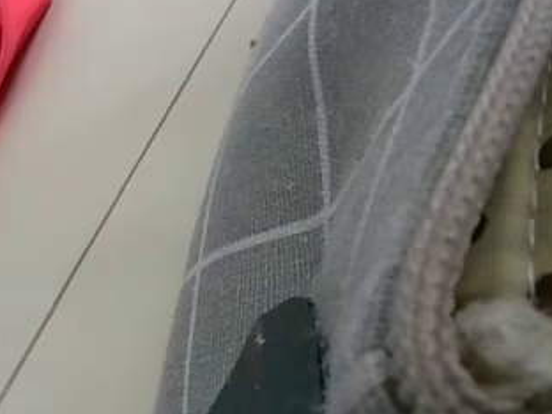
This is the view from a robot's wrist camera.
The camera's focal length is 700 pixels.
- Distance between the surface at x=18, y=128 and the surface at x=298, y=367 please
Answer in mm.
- 393 mm.
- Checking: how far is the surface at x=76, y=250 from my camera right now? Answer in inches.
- 11.2 in.
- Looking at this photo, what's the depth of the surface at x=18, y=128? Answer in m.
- 0.423 m.
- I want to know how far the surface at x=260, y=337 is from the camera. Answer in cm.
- 7.5 cm.
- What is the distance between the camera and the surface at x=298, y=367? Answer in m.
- 0.068 m.
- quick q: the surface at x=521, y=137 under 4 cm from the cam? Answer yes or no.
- No.
